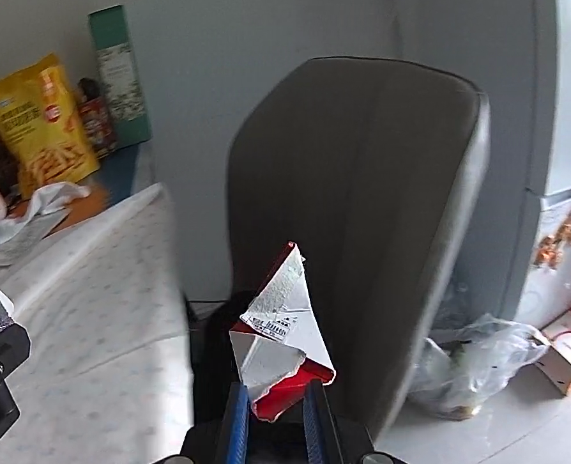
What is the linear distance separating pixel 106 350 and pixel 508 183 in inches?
34.53

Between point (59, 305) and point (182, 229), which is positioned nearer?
point (59, 305)

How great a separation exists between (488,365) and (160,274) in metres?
0.798

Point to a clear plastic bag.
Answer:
[469, 363]

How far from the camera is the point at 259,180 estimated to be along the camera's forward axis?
668mm

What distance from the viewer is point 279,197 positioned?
2.145 ft

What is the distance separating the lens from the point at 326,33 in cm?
97.7

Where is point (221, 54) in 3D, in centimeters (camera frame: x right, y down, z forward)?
(-15.9, -46.6, 94.2)

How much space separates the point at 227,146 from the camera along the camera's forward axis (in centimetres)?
106.4

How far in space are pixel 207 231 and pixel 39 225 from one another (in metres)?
0.599

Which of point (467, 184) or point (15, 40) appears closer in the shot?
point (467, 184)

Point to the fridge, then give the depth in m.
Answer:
(560, 75), 0.580 m

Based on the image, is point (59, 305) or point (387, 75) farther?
point (387, 75)

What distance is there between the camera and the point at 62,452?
22.8cm

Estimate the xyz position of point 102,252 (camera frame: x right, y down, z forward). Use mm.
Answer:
(-237, 21, 471)

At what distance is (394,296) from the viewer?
36.5cm

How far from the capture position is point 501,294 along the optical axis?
926mm

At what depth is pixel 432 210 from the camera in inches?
13.10

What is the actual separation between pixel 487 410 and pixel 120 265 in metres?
1.008
